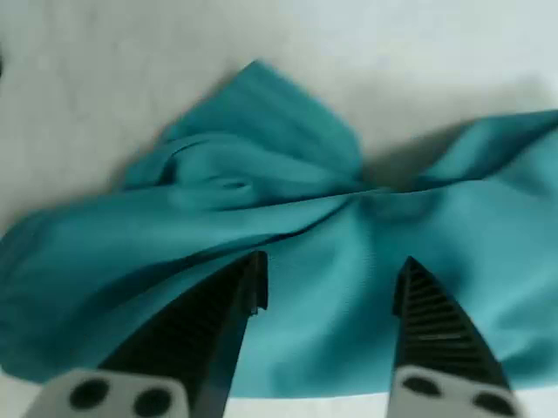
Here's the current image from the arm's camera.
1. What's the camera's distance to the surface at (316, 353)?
Its depth is about 16.2 cm.
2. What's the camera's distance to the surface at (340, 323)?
Its depth is about 15.9 cm.
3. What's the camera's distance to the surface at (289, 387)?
Its depth is about 16.7 cm.
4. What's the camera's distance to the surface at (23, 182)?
Its depth is about 17.7 cm.
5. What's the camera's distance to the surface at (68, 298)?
Its depth is about 15.3 cm.
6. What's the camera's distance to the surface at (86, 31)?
Its depth is about 16.5 cm.
